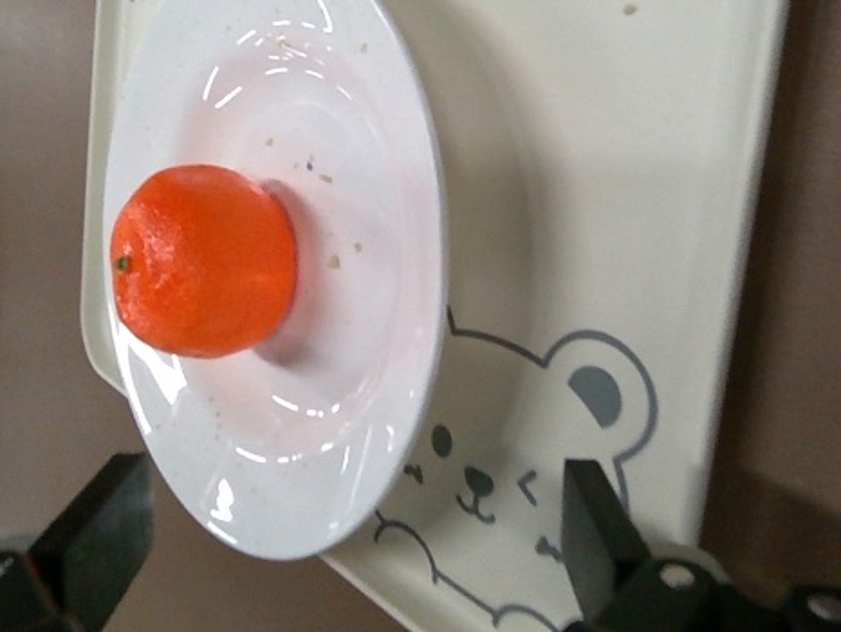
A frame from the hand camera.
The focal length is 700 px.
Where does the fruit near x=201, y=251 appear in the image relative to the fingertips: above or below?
above
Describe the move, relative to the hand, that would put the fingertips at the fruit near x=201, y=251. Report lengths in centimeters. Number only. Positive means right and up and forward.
-5.7, 4.1, 7.2
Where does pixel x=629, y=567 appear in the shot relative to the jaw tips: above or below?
below
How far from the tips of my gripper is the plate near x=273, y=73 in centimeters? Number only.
15.4
